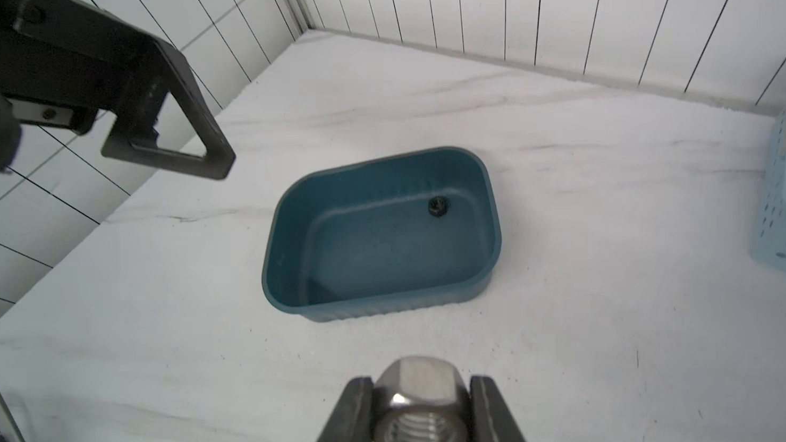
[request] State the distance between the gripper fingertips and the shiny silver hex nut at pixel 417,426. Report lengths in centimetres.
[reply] Looks like 0.6 cm.
